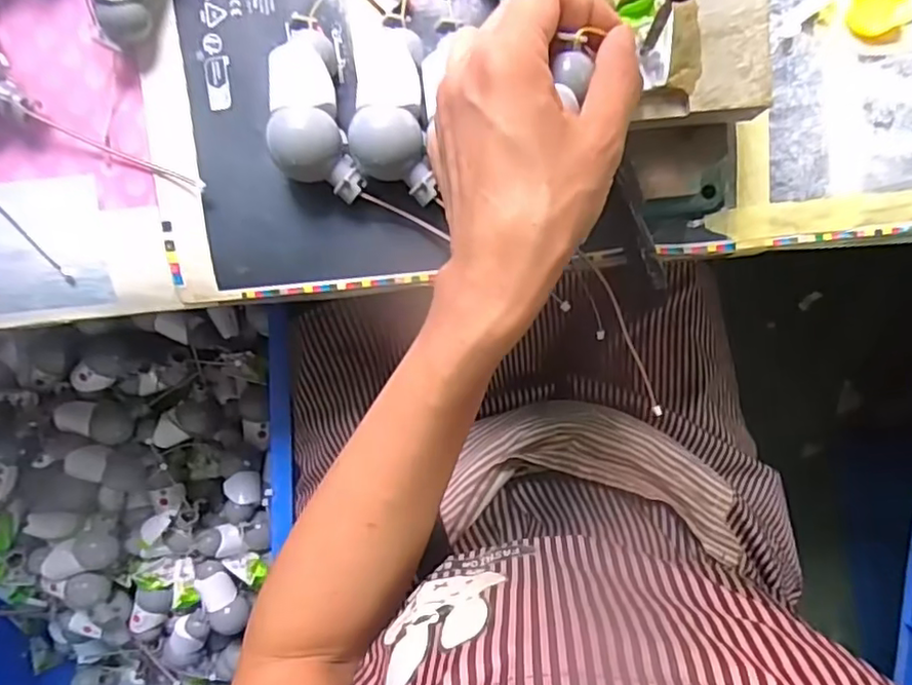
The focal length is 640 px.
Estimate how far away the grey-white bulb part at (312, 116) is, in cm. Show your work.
Endpoints: (305, 29), (347, 204)
Physical span ≈ 9.3 cm
Span in the image = √((347 - 305)² + (204 - 29)²) = 180 px
Depth = focal length × physical span / span in the image = 640 × 9.3 / 180 = 33.1 cm
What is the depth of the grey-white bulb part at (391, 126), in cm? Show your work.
Endpoints: (402, 28), (421, 206)
Physical span ≈ 9.1 cm
Span in the image = √((421 - 402)² + (206 - 28)²) = 179 px
Depth = focal length × physical span / span in the image = 640 × 9.1 / 179 = 32.5 cm
